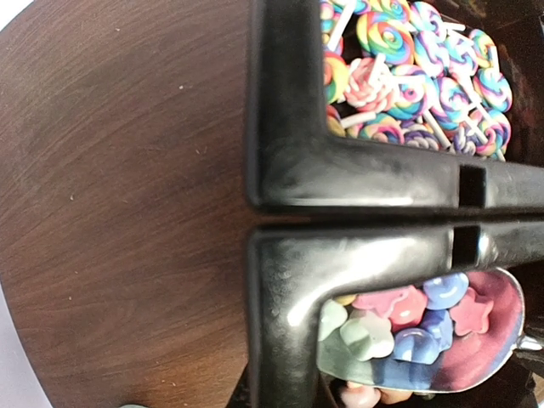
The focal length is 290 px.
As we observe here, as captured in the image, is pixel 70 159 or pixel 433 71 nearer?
pixel 433 71

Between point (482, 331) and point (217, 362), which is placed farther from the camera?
point (217, 362)

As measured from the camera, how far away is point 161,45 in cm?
20.1

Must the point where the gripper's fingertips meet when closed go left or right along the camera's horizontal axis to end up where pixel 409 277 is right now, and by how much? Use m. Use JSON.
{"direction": "right", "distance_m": 0.022}

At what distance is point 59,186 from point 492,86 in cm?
32.5

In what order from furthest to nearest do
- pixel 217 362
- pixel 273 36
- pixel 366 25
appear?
pixel 217 362 > pixel 366 25 > pixel 273 36

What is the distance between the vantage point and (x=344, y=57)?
10.5 cm

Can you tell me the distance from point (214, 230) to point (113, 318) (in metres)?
0.11

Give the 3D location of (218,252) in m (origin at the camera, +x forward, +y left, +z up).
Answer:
(0.191, 0.042, -0.027)

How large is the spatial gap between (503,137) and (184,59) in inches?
8.96

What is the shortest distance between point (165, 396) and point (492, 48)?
338 mm

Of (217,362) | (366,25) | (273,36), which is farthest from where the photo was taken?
(217,362)

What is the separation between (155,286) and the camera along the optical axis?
19.2cm

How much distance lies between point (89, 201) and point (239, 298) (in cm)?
14.4

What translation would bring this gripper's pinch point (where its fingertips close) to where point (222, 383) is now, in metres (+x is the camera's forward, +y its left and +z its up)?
(0.093, 0.044, -0.076)

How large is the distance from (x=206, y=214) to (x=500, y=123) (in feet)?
0.63

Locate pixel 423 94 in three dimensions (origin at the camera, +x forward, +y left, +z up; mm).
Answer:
(106, -63, 51)

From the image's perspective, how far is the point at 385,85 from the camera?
10.3cm

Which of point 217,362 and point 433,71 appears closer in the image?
point 433,71

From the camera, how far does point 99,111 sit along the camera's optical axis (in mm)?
201

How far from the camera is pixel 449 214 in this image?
4.8 cm

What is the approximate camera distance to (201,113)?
0.642ft

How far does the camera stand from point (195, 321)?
0.621 feet

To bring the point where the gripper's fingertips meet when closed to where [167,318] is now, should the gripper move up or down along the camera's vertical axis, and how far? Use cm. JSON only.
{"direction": "down", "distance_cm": 2.5}

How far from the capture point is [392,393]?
11.5 centimetres

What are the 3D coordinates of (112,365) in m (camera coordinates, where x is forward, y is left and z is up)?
(0.191, 0.141, -0.130)

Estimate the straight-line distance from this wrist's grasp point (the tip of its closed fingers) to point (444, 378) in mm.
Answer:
77
